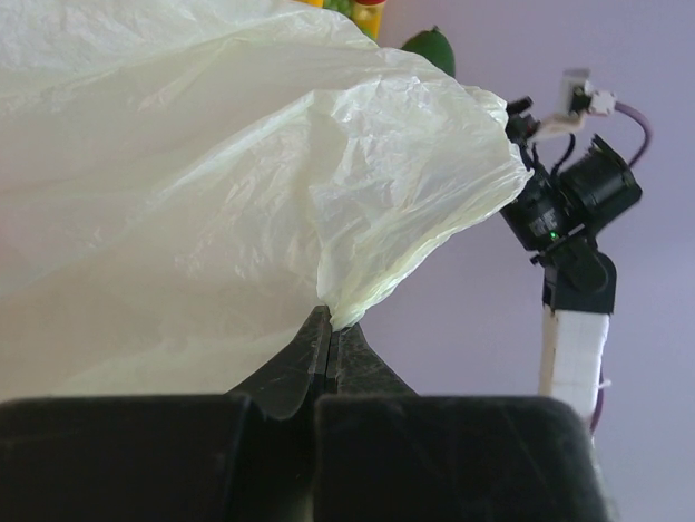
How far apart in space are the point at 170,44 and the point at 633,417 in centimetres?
77.7

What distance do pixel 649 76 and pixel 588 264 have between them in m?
0.334

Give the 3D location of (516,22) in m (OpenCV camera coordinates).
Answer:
(0.235, -0.331, 0.604)

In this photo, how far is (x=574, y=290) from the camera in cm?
43.0

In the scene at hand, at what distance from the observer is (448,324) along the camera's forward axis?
73.3 cm

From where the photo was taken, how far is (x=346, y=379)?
3.34 inches

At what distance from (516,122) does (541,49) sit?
0.954ft

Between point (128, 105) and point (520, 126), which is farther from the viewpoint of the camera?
point (520, 126)

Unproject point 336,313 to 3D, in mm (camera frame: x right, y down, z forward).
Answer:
(-3, 16, 134)

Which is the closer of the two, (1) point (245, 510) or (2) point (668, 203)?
(1) point (245, 510)

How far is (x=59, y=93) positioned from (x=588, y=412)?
0.524 metres

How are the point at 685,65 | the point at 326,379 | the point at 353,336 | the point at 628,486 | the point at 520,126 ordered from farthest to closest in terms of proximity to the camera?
1. the point at 628,486
2. the point at 685,65
3. the point at 520,126
4. the point at 353,336
5. the point at 326,379

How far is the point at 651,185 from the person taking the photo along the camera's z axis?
0.595m

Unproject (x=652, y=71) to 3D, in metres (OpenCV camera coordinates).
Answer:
(0.402, -0.249, 0.569)

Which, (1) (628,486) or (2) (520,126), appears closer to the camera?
(2) (520,126)

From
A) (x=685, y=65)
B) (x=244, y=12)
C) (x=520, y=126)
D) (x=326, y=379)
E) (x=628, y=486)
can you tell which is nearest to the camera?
(x=326, y=379)

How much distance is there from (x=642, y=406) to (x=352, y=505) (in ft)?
2.623

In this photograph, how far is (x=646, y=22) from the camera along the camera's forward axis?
55.9 cm

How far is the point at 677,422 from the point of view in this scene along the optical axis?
2.114 ft

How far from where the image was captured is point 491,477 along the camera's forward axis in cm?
3.0

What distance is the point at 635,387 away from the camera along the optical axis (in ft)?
2.142

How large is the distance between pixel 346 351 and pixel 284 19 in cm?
22.1

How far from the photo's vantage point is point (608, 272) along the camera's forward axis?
422mm
